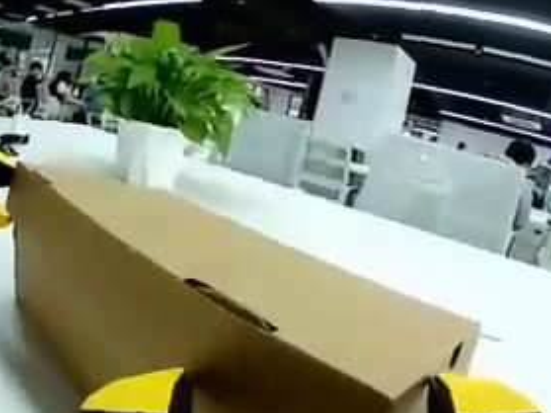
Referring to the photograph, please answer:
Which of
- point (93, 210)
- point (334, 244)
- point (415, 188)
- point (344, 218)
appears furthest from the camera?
point (415, 188)

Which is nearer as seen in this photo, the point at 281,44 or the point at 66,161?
the point at 66,161

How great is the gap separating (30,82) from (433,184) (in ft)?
16.435

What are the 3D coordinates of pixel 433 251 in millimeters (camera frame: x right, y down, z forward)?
(336, 99, 841)

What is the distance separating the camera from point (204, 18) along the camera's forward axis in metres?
5.042

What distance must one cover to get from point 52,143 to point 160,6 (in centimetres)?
464.2

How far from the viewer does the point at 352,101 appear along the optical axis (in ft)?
17.563

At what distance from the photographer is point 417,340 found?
0.138 m

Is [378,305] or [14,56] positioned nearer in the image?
[378,305]

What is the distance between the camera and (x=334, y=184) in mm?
3494

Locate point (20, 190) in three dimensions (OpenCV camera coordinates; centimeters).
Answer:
(-18.0, -0.9, 25.4)

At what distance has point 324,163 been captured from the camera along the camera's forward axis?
11.878 ft

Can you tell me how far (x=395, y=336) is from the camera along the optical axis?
136mm

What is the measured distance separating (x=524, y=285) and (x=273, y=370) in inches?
30.41

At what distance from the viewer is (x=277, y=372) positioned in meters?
0.112

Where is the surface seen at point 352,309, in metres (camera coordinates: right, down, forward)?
(0.029, 0.040, 0.155)

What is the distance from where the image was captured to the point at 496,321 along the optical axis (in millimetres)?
487

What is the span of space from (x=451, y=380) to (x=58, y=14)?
637.7cm

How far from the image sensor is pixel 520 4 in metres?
2.955

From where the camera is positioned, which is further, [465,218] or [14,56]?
[14,56]

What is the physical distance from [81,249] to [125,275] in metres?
0.044

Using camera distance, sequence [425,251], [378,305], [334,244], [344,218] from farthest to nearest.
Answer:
[344,218], [425,251], [334,244], [378,305]

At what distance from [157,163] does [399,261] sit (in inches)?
19.70
